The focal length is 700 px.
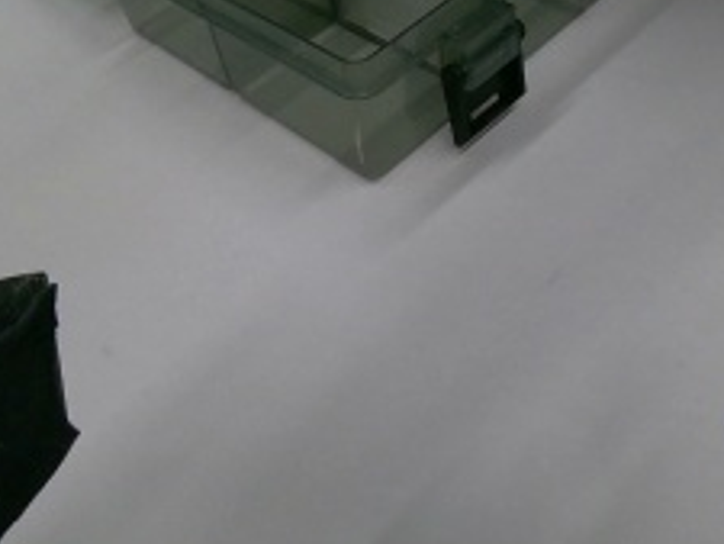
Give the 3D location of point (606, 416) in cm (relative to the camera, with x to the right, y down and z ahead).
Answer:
(5.2, 3.1, 14.7)

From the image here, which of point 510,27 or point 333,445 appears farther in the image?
point 510,27

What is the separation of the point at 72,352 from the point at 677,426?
142 millimetres

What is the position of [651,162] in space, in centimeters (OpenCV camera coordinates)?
(7.7, -2.9, 18.8)

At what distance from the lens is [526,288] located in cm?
16.9

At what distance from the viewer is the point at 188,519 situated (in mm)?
145

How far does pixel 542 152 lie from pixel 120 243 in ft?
0.394

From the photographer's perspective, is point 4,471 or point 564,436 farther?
point 564,436

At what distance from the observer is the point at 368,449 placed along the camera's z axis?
0.150m

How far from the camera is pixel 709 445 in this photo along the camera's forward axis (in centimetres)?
14.1

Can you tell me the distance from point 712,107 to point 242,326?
0.468ft

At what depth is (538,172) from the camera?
19.1 cm

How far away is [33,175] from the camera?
0.713 ft

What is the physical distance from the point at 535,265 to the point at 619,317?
0.023 m

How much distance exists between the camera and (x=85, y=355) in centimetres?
17.4

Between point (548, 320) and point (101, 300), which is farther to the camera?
point (101, 300)

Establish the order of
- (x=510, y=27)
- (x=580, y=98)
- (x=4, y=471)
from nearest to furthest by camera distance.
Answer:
(x=4, y=471) → (x=510, y=27) → (x=580, y=98)

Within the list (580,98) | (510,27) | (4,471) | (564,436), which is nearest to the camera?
(4,471)

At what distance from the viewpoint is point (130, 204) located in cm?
20.4

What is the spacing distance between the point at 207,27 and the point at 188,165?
0.134 feet

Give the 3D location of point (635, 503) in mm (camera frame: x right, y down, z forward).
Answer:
(54, 46, 136)

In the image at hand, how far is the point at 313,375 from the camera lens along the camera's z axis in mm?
162
